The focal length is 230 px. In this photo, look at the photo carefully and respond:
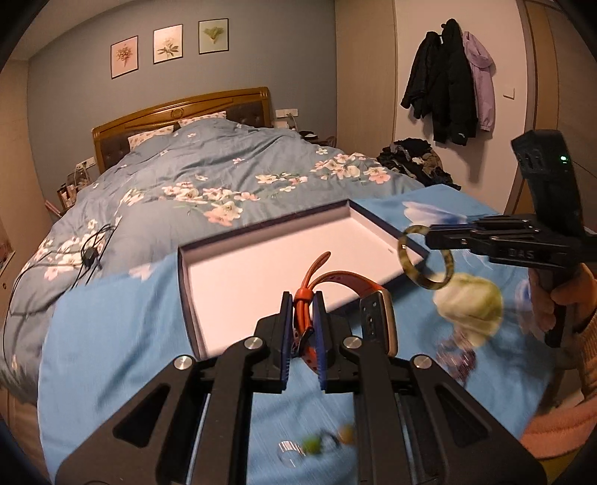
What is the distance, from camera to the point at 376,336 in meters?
0.115

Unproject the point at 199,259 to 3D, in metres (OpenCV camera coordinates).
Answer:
(-0.148, 0.029, 0.313)

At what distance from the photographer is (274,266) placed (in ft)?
1.007

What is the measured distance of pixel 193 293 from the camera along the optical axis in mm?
265

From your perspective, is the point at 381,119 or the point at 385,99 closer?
the point at 385,99

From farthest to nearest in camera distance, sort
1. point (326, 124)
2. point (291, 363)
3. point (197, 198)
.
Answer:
point (326, 124) → point (197, 198) → point (291, 363)

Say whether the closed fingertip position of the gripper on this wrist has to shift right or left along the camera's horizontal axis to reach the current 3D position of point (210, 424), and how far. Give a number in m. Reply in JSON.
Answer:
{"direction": "left", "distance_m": 0.020}

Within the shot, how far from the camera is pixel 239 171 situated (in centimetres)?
98.5

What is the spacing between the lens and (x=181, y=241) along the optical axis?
0.467 metres

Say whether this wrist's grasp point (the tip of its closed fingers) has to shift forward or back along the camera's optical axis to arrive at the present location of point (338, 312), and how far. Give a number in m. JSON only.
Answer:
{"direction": "forward", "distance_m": 0.089}

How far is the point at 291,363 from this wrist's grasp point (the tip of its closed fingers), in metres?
0.102

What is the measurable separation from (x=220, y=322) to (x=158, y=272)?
0.444ft

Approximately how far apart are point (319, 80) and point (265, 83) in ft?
2.070

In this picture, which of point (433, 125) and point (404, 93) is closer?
point (433, 125)

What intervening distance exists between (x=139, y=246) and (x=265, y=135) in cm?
124.0

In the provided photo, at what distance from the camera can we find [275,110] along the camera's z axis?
2.141 m

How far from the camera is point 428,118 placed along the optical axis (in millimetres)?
1446

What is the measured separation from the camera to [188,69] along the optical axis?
4.974 ft

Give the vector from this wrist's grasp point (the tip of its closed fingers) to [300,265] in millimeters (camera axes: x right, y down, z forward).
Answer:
(1, -1, 177)

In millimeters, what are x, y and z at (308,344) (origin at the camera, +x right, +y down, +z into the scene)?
(4, 49, 100)

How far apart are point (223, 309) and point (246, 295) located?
32mm

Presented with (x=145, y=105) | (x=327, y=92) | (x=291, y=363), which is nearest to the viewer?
(x=291, y=363)

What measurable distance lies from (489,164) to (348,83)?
1721 mm

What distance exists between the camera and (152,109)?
60.23 inches

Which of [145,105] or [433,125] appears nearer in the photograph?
[433,125]

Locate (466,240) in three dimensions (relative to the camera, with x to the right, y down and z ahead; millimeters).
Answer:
(138, 0, 155)

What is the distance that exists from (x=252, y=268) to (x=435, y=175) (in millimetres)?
1628
